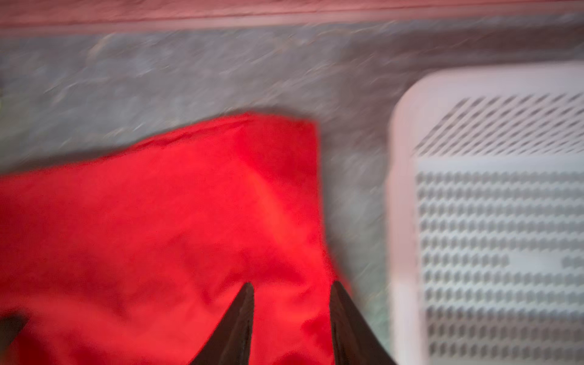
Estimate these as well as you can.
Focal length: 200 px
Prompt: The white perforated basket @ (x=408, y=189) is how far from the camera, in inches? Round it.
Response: 5 in.

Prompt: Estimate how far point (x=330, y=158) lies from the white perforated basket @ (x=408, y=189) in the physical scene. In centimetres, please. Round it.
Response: 12 cm.

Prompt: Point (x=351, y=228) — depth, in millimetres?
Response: 228 mm.

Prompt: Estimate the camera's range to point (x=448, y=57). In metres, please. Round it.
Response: 0.25 m.

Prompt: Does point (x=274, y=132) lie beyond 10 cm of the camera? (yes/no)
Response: Yes.

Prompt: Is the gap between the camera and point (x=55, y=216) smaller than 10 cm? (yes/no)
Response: No.

